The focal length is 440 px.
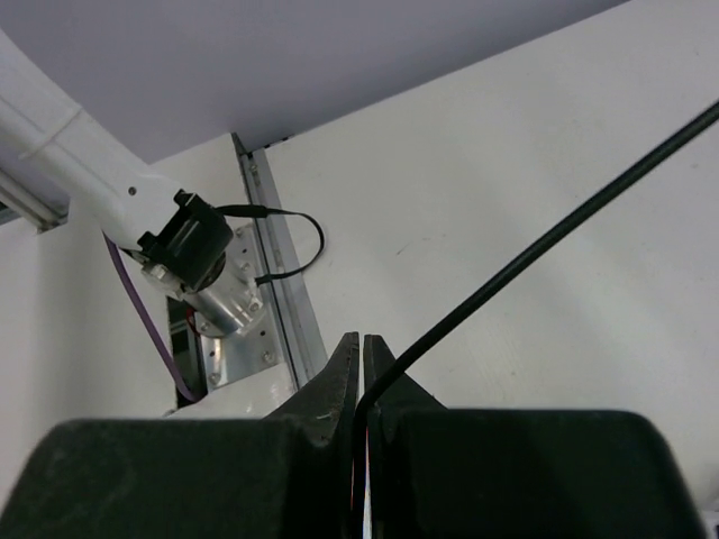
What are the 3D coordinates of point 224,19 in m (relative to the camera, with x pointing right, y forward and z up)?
(-0.174, 0.540, 0.313)

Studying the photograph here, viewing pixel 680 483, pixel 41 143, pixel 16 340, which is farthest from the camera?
pixel 16 340

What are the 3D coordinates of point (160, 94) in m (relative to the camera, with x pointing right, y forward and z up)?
(-0.276, 0.589, 0.239)

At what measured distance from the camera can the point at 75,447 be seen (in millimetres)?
33

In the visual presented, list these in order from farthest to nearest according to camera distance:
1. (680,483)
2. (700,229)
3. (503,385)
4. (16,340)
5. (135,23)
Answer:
(16,340)
(135,23)
(700,229)
(503,385)
(680,483)

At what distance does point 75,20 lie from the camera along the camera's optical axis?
1.627 feet

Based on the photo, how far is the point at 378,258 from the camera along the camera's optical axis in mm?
506

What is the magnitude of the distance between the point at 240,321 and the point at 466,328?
0.237m

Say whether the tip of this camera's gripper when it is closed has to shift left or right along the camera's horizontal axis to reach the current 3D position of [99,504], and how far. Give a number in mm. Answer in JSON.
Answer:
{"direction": "left", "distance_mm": 16}

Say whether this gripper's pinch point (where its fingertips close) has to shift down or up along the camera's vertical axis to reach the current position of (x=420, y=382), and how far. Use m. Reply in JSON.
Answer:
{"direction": "down", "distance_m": 0.082}

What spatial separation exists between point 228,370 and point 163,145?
379mm

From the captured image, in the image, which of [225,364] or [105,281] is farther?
[105,281]

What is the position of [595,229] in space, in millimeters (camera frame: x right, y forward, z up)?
(245, 466, 46)

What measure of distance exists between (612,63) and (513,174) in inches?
9.20

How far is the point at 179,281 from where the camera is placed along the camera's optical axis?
0.386 m

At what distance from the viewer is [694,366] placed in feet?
1.242

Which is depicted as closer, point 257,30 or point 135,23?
point 135,23

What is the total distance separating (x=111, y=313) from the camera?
1.770ft

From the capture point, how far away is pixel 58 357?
52.2 centimetres

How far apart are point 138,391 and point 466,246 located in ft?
1.285

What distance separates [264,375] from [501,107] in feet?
1.493

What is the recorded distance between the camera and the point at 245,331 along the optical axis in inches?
18.74

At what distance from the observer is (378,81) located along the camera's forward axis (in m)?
0.671

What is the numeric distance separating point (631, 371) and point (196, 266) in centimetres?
39.5

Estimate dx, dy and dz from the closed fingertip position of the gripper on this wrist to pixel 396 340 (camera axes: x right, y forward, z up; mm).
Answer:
(33, 301, -46)

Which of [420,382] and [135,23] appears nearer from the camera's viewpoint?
[420,382]

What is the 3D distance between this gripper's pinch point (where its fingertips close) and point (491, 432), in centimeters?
11.6
